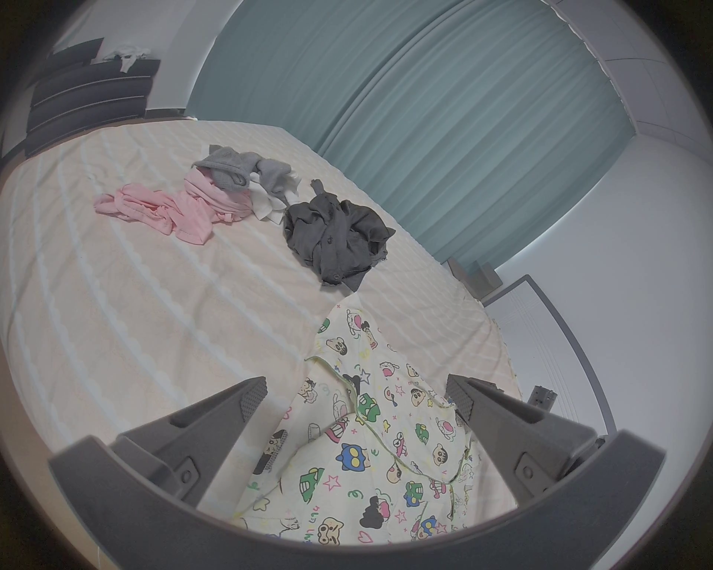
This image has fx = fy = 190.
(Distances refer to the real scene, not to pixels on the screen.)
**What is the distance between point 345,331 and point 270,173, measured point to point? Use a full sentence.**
distance from point 345,331 to point 270,173 is roughly 35.5 cm

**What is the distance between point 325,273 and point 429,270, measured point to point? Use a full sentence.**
distance from point 325,273 to point 429,270 is roughly 75.3 cm

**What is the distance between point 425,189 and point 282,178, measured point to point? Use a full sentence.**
distance from point 425,189 to point 282,178 is roughly 121.1 cm

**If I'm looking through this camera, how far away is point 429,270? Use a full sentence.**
The image puts point 429,270 at a depth of 99.1 cm.

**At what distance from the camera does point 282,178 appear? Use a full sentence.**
The camera's distance to point 282,178 comes out to 36.8 cm.

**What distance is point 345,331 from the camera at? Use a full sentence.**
Seen from the camera, point 345,331 lies at a depth of 35.5 cm.

